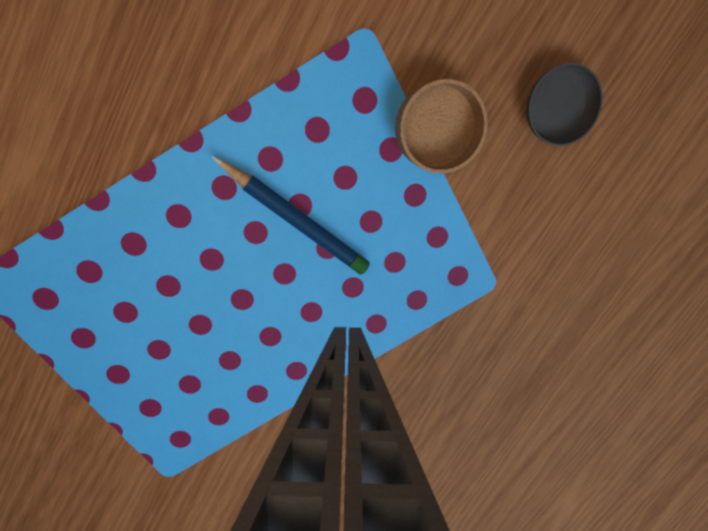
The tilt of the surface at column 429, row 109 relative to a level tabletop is 0°.
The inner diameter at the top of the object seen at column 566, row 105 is 5.2 cm.
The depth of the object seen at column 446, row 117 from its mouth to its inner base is 1.6 cm.
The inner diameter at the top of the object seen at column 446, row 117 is 5.6 cm.
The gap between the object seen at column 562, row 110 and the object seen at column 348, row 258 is 15.0 cm.
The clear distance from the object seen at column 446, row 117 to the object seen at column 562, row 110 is 3.3 cm.
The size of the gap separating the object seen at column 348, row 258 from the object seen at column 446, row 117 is 7.6 cm.
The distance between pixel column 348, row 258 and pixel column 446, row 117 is 12.1 cm.
